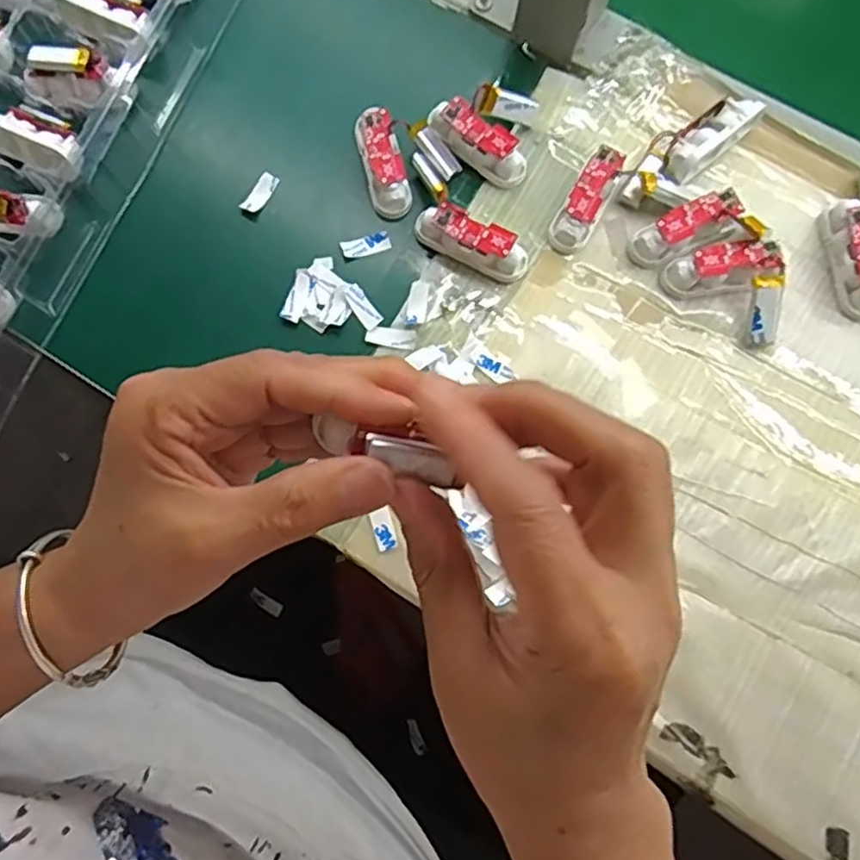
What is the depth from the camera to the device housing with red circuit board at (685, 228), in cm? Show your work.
Edges: (630, 259), (736, 193)
Real span across the view ~ 6.6 cm
Apparent span = sqrt((736 - 630)**2 + (259 - 193)**2) = 125 px
Focal length ~ 680 px
Distance from the camera = focal length * real span / apparent span = 680 * 6.6 / 125 = 35.9 cm
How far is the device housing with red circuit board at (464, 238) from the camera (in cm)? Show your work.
Edges: (417, 216), (527, 269)
Real span across the view ~ 6.5 cm
Apparent span = sqrt((527 - 417)**2 + (269 - 216)**2) = 122 px
Distance from the camera = focal length * real span / apparent span = 680 * 6.5 / 122 = 36.2 cm
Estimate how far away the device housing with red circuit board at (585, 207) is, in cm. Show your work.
Edges: (616, 149), (557, 253)
Real span across the view ~ 6.3 cm
Apparent span = sqrt((616 - 557)**2 + (253 - 149)**2) = 120 px
Distance from the camera = focal length * real span / apparent span = 680 * 6.3 / 120 = 35.7 cm
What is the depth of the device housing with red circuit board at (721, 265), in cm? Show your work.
Edges: (658, 281), (782, 255)
Real span across the view ~ 6.6 cm
Apparent span = sqrt((782 - 658)**2 + (281 - 255)**2) = 127 px
Distance from the camera = focal length * real span / apparent span = 680 * 6.6 / 127 = 35.3 cm
